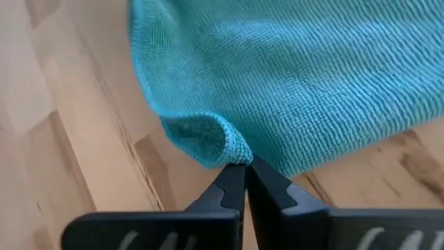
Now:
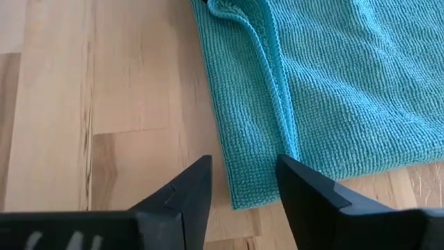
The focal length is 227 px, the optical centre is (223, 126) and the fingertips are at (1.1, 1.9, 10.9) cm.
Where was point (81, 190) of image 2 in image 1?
[146, 191]
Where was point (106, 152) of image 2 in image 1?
[150, 152]
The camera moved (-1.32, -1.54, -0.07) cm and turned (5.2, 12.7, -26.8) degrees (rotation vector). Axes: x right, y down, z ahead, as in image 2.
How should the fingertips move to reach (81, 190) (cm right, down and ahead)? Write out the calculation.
In image 1: (146, 191)
Lens distortion: small
Corrected for the turn = (146, 191) rotated by (-5.2, -12.7, 26.8) degrees = (52, 162)
Shift in x = 52 - 81 = -29 px
Pixels from centre = 52 - 223 = -171 px
Depth = (focal length · move right - pixels from centre · move ahead) / shift = (227 · (-1.32) - (-171) · (-0.07)) / (-29) = (-299.64 - 11.97) / (-29) = -311.61 / (-29) = 10.7 cm
Right of the camera ≈ -6.8 cm
Down from the camera ≈ 3.1 cm
Offset = (right, down, depth) - fingertips = (-6.8, 3.1, 10.7) - (1.1, 1.9, 10.9) = (-7.9, 1.2, -0.2) cm
Between the fingers? no
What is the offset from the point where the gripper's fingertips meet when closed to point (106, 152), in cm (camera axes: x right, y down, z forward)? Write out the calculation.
In image 1: (150, 152)
Lens distortion: small
Corrected for the turn = (150, 152) rotated by (-5.2, -12.7, 26.8) degrees = (80, 124)
Shift in y = 124 - 152 = -28 px
Pixels from centre = 124 - 126 = -2 px
Depth = (focal length · move down - pixels from centre · move ahead) / shift = (227 · (-1.54) - (-2) · (-0.07)) / (-28) = (-349.58 - 0.14) / (-28) = -349.72 / (-28) = 12.5 cm
Right of the camera = (x - centre x) · depth / focal length = (106 - 223) · 12.5 / 227 = -6.4 cm
Down from the camera = (y - centre y) · depth / focal length = (152 - 126) · 12.5 / 227 = 1.4 cm
Offset = (right, down, depth) - fingertips = (-6.4, 1.4, 12.5) - (1.1, 1.9, 10.9) = (-7.5, -0.5, 1.6) cm
Between the fingers? no
